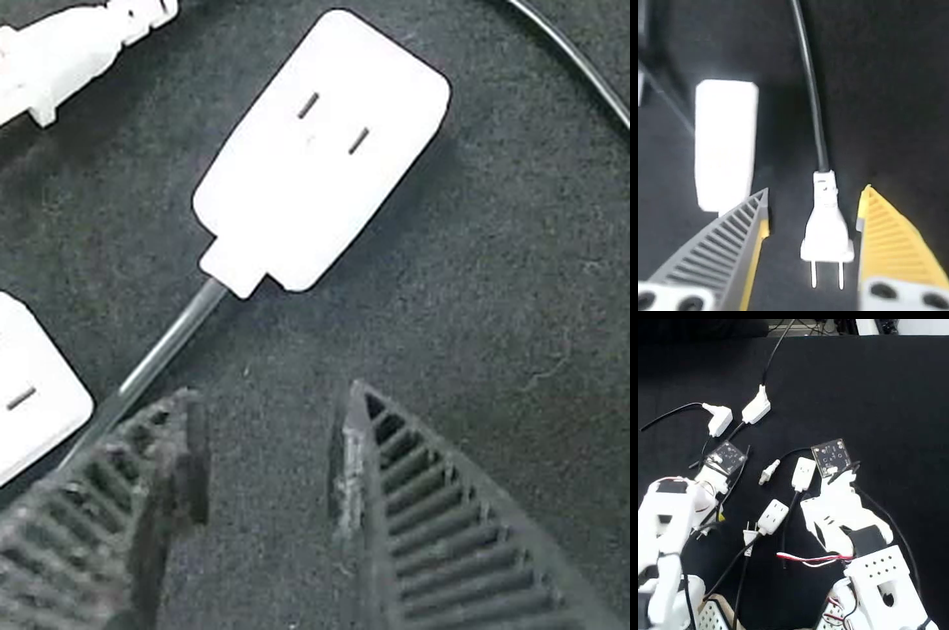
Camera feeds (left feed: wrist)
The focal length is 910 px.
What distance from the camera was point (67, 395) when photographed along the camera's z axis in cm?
16.8

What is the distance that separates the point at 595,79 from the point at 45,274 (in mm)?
121

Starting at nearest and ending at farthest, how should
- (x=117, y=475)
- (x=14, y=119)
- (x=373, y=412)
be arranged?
(x=117, y=475)
(x=373, y=412)
(x=14, y=119)

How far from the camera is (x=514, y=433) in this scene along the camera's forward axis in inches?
7.21

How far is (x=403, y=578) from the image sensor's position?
102 mm

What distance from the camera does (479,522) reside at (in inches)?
4.35

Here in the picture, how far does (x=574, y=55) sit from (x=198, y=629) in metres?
0.139

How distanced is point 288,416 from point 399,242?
0.138 ft

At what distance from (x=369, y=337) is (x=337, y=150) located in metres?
0.039

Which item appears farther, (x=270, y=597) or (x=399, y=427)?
(x=270, y=597)

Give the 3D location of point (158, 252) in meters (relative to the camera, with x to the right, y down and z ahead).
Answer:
(-0.033, -0.013, 0.189)

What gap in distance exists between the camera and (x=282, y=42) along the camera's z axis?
0.196 m

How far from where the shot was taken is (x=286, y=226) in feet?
0.561

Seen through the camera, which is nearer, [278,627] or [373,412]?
[373,412]

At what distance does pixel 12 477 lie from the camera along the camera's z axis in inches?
7.05

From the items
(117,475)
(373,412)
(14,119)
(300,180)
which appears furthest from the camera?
(14,119)

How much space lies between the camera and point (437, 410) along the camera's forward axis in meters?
0.184

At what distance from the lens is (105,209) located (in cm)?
19.0

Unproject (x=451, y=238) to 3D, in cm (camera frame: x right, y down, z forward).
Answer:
(2.8, -1.6, 18.9)

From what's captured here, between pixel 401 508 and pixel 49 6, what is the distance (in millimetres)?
142

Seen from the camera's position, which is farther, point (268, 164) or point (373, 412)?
point (268, 164)

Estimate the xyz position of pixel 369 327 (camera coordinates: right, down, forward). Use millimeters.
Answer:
(11, 2, 186)
